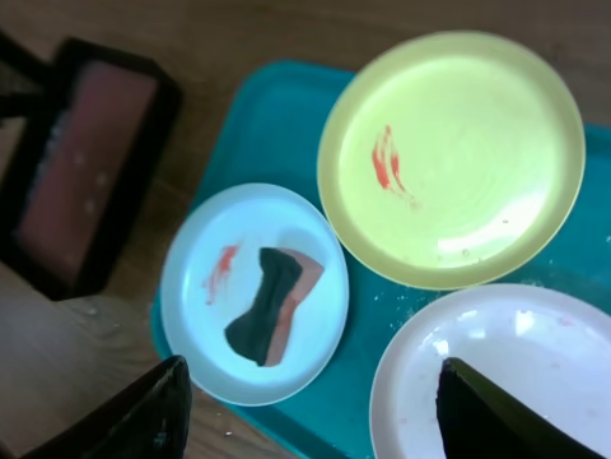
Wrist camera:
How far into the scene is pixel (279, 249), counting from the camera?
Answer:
approximately 0.363 m
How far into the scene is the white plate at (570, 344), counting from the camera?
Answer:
approximately 0.269 m
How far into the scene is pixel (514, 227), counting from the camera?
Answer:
approximately 0.286 m
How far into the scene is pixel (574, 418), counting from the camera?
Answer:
approximately 0.264 m
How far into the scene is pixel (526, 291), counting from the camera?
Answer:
approximately 0.273 m
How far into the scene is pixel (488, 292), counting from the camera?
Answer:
approximately 0.282 m
